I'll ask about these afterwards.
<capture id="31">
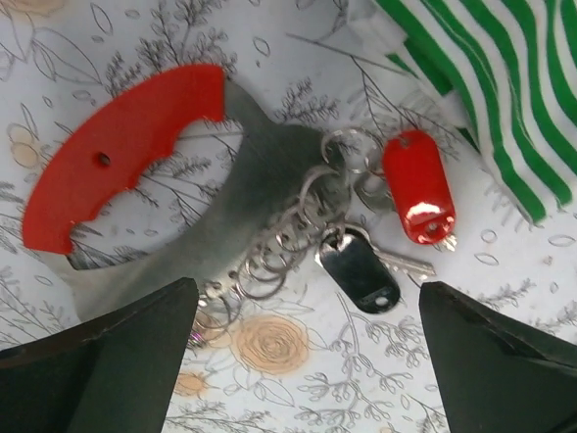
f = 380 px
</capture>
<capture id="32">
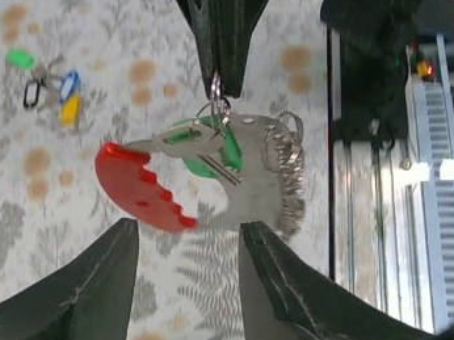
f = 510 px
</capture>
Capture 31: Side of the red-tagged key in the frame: right.
